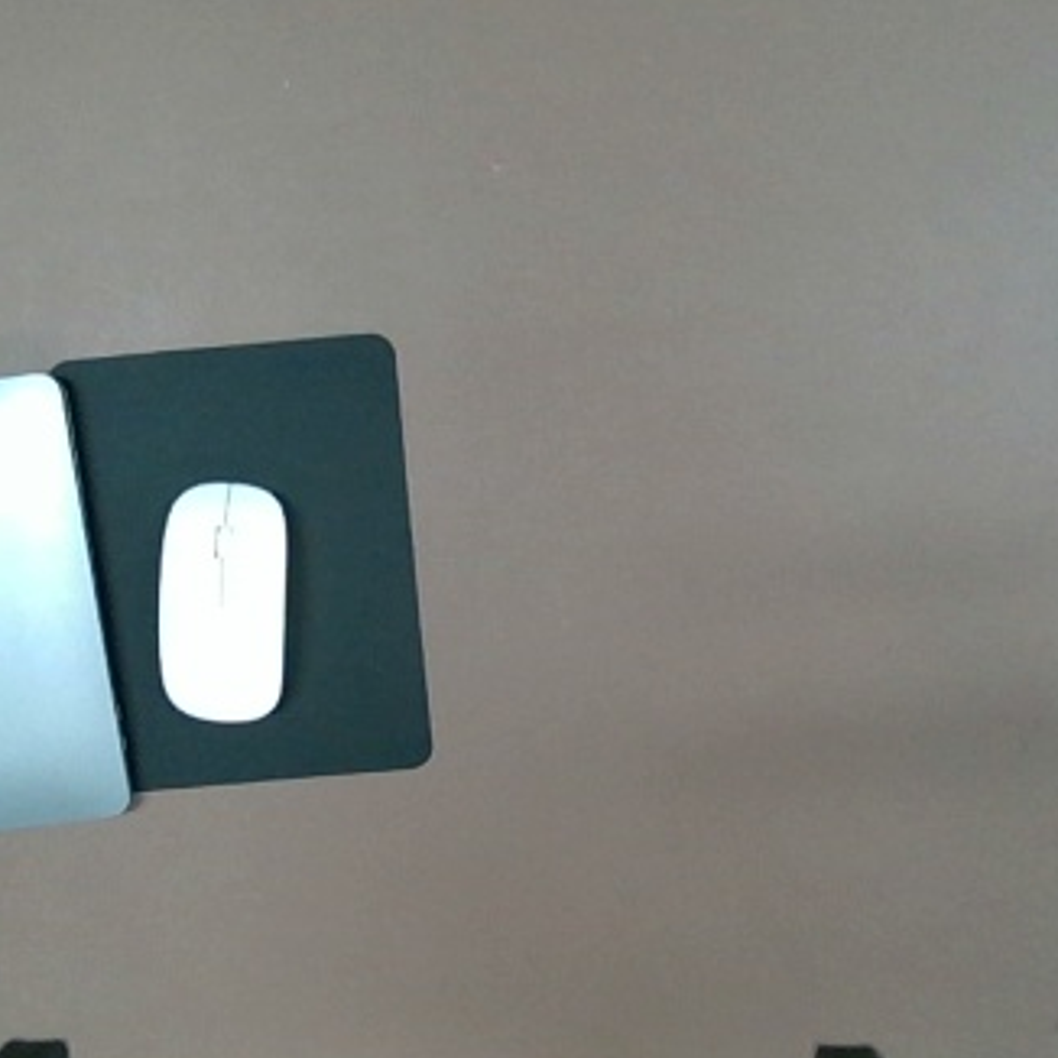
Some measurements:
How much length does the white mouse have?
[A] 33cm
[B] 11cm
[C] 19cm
[B]
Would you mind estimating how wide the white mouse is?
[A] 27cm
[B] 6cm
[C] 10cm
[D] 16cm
[B]
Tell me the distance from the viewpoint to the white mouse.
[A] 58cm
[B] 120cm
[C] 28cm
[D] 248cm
[A]
